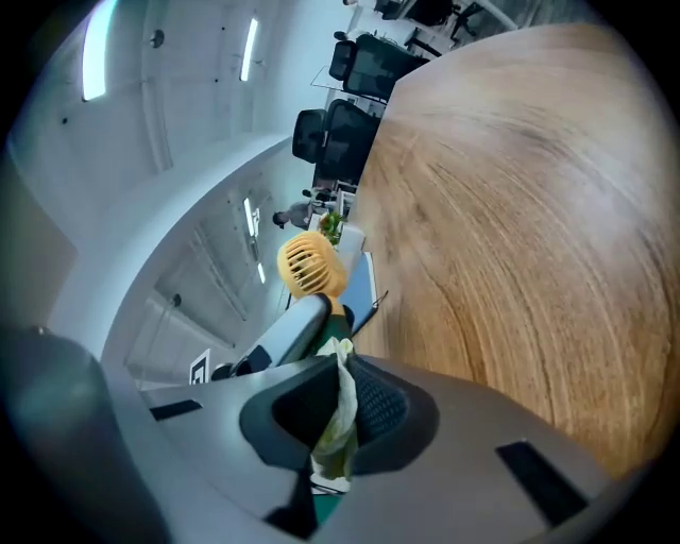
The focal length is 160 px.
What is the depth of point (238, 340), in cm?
486.5
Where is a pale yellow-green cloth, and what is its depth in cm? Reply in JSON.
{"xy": [342, 418], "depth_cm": 8.6}
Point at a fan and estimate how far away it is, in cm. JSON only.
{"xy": [310, 266], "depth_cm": 14.4}
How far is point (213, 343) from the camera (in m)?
3.71
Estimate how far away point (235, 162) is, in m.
1.85
